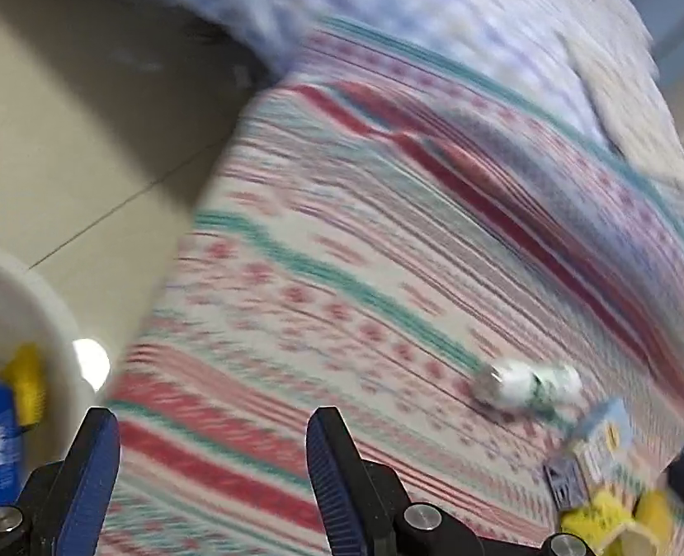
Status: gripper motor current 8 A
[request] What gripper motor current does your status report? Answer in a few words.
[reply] 8 A
[request] What depth would a depth sensor at the camera report for the bed at column 314, row 312? Round it.
[reply] Estimated at 29 centimeters.
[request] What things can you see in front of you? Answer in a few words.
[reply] Striped cloth, white bottle, small box, yellow items, white bin, tiled floor
[request] Work out how far pixel column 575, row 6 is from the bed at column 314, row 312. Round it.
[reply] I get 96 centimeters.
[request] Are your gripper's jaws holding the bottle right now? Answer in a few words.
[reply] No, they aren't holding it.
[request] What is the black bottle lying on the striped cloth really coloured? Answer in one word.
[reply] White
